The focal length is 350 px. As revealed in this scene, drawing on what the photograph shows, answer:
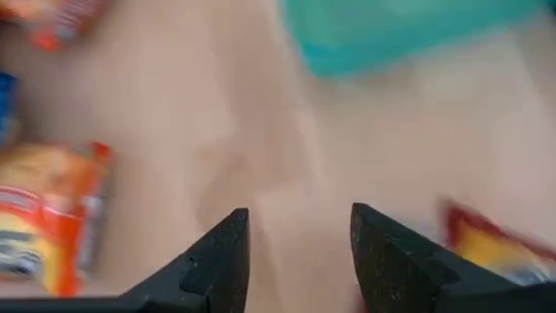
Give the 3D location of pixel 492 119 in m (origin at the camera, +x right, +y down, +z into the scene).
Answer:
(0.148, -0.025, 0.247)

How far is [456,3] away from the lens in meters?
0.27

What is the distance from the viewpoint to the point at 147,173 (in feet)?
0.93

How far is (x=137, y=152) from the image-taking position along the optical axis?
290 millimetres

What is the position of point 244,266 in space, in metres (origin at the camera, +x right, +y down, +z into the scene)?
(-0.009, 0.029, 0.092)

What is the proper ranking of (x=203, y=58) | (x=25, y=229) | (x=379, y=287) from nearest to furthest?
(x=379, y=287)
(x=25, y=229)
(x=203, y=58)

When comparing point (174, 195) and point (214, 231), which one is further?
point (174, 195)

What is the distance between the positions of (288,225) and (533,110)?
0.18 meters

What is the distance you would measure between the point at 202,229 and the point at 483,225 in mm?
197

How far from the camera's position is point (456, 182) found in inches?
9.53

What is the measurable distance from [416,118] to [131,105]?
0.23 metres

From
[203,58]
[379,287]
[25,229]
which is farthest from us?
[203,58]

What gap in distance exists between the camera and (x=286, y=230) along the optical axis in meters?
0.26

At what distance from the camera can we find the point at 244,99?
0.930 ft

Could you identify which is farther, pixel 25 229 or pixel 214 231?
pixel 25 229

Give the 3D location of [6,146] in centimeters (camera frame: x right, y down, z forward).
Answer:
(-22.3, -0.8, 27.6)

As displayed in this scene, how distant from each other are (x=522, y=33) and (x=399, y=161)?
126mm

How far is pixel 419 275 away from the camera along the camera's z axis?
0.07 m

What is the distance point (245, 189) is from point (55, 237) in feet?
0.46

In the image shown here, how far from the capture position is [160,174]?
0.924ft

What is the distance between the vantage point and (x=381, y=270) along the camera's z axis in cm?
8.1

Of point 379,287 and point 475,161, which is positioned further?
point 475,161

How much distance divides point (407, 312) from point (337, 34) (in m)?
0.25
